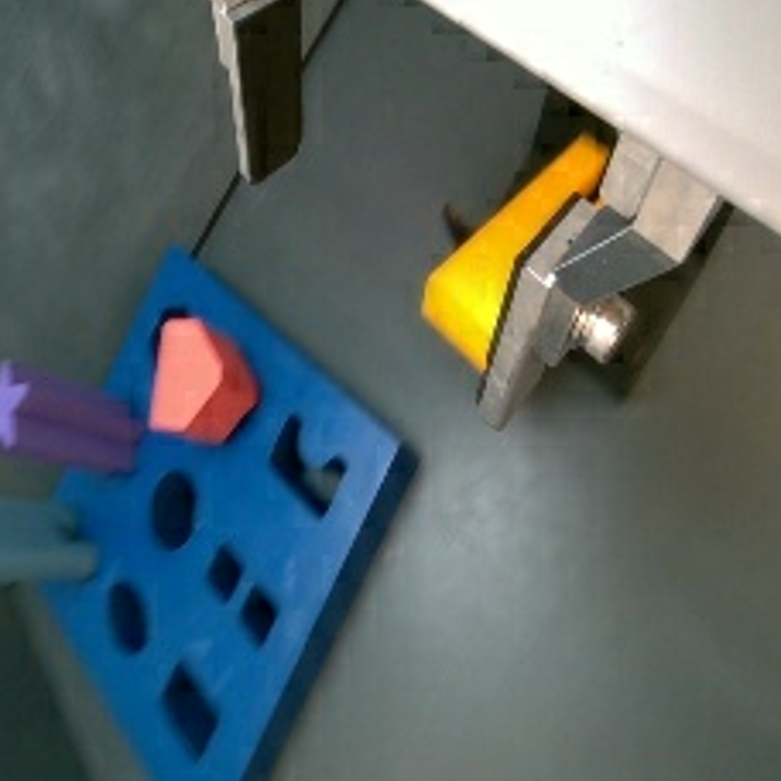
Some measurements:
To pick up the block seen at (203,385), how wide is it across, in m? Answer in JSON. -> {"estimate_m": 0.062}
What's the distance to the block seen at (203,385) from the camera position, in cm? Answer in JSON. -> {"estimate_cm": 32.6}
